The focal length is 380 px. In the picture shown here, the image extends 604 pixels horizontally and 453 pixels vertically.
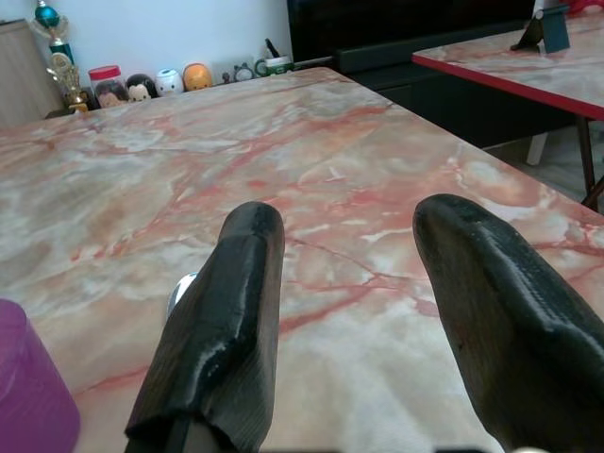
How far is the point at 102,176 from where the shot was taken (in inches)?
20.49

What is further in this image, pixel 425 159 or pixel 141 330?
pixel 425 159

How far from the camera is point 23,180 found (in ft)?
1.798

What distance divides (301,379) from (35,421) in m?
0.133

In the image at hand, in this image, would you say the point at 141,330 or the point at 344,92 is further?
the point at 344,92

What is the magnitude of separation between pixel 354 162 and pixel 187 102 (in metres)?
0.492

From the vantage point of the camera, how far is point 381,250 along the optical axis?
31.6cm

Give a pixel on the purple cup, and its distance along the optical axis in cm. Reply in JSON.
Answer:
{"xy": [27, 382], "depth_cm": 17.4}

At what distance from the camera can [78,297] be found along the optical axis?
0.315 metres

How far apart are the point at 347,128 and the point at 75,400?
1.492 ft

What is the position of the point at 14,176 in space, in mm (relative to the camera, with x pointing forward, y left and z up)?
(567, 426, 70)

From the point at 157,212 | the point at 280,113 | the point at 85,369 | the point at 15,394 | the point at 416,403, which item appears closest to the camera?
the point at 15,394

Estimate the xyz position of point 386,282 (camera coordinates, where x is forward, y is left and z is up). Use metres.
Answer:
(0.285, -0.063, -0.044)

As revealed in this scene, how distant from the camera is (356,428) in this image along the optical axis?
0.657ft

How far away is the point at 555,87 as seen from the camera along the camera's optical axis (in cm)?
59.4

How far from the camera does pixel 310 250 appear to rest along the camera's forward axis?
0.327 metres

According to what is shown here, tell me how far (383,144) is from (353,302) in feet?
0.916

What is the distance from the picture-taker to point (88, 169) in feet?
1.808

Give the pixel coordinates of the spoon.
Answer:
[180, 292]
